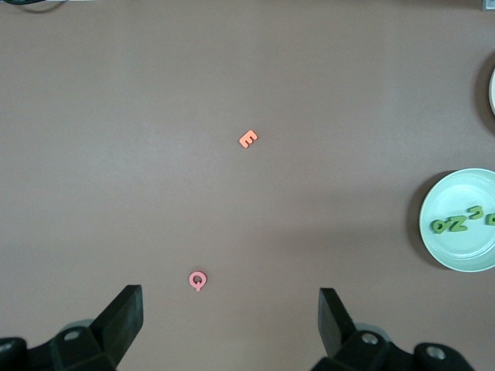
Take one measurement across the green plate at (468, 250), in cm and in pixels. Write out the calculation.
Physical size ≈ 18.9 cm
Edge pixels: (457, 171), (457, 270)
Apparent size = 270 - 171 = 99 px
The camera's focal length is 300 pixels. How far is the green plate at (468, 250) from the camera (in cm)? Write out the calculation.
Depth = focal length · physical size / apparent size = 300 · 18.9 / 99 = 57.3 cm
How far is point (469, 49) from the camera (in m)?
0.571
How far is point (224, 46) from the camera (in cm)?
56.9
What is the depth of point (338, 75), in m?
0.572
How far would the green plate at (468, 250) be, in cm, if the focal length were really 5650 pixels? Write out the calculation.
Depth = focal length · physical size / apparent size = 5650 · 18.9 / 99 = 1078.6 cm
